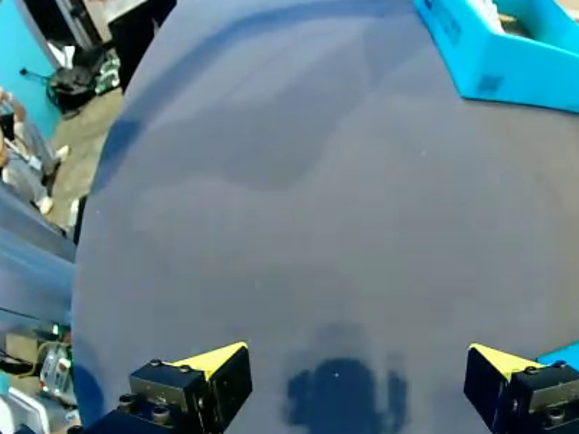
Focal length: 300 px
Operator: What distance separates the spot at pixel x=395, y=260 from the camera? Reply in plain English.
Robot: The distance from the camera to the spot at pixel x=395, y=260 is 327 mm.
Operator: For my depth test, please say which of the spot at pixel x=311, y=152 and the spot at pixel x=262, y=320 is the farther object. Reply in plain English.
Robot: Between the spot at pixel x=311, y=152 and the spot at pixel x=262, y=320, the object deeper in the scene is the spot at pixel x=311, y=152.
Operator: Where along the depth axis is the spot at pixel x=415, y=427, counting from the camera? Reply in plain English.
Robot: The spot at pixel x=415, y=427 is at a depth of 247 mm.
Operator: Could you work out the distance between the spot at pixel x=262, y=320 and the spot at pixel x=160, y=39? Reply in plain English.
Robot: The spot at pixel x=160, y=39 lies at a distance from the spot at pixel x=262, y=320 of about 711 mm.
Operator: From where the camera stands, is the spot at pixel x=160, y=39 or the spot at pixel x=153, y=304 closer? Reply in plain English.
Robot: Measured from the camera, the closer of the spot at pixel x=160, y=39 and the spot at pixel x=153, y=304 is the spot at pixel x=153, y=304.
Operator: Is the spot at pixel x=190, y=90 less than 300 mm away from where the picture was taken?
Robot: no
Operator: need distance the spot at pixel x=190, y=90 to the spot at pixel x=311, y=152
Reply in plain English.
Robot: The distance of the spot at pixel x=190, y=90 from the spot at pixel x=311, y=152 is about 281 mm.
